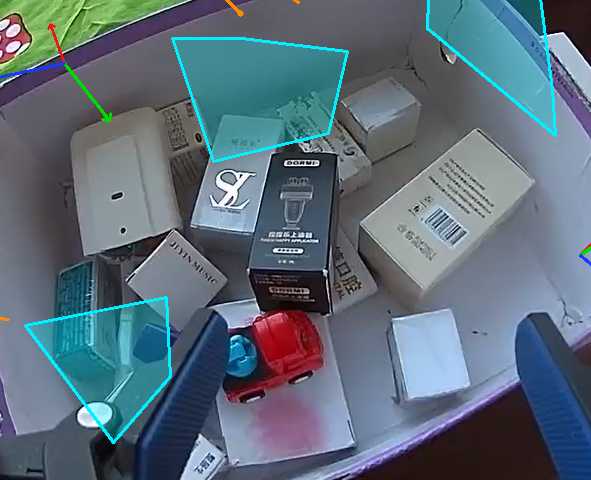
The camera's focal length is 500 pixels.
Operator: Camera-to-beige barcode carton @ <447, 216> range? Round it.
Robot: approximately 0.26 m
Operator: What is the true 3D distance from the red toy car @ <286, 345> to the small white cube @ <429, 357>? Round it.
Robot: approximately 0.07 m
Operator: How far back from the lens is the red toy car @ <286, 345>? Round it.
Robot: approximately 0.22 m
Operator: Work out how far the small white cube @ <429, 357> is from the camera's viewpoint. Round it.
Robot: approximately 0.24 m
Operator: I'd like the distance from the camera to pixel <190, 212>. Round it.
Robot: approximately 0.32 m
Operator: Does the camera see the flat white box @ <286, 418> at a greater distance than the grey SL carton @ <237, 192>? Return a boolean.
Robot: false
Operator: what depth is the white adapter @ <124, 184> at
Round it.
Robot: approximately 0.28 m
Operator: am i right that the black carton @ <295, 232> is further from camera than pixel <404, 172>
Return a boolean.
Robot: false
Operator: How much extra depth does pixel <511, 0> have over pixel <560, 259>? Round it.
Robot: approximately 0.78 m
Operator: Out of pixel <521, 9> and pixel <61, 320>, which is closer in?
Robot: pixel <61, 320>
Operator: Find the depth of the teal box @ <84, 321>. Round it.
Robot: approximately 0.26 m
